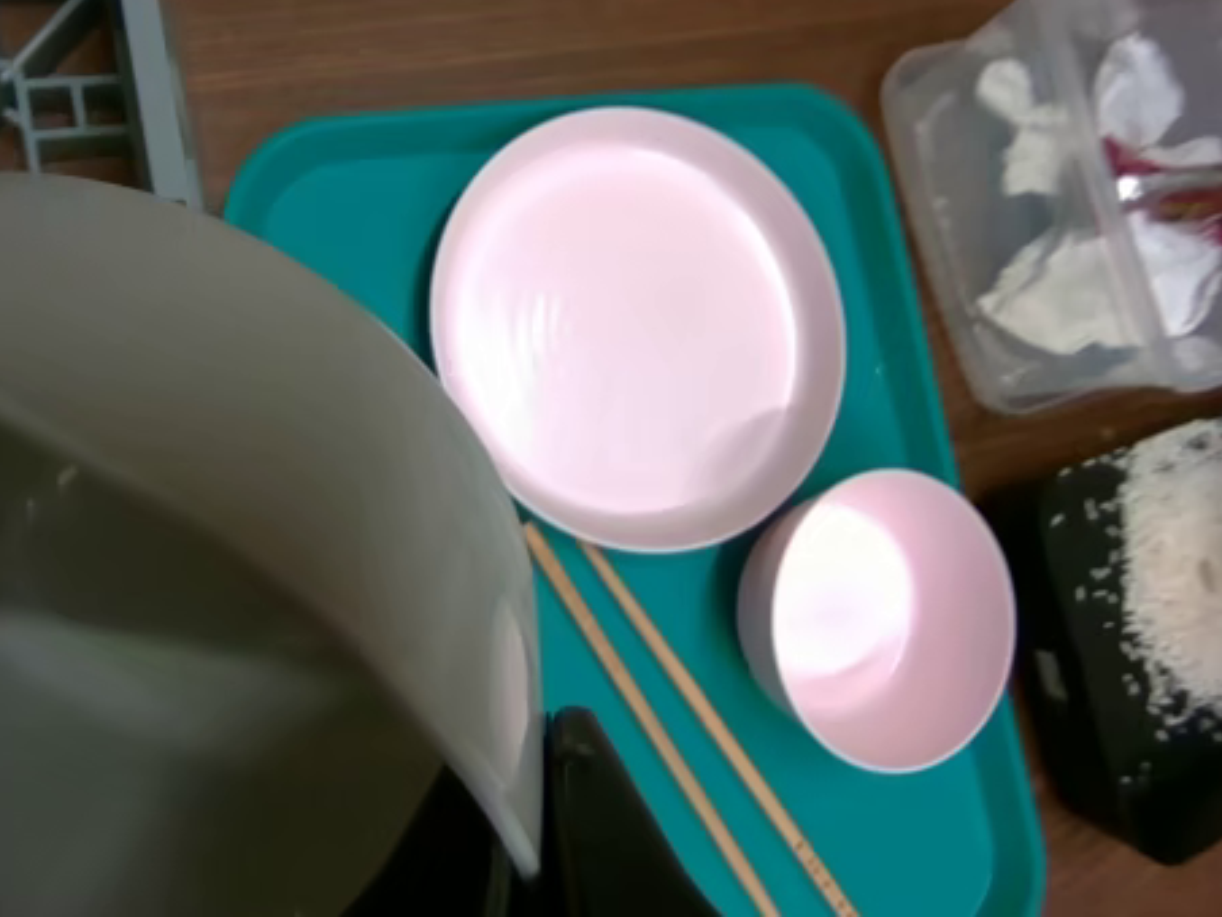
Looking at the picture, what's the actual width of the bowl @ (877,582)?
about 12.1 cm
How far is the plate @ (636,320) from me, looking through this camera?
about 38.1 cm
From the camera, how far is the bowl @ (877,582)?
about 38.8 cm
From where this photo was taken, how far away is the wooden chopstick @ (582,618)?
about 35.7 cm
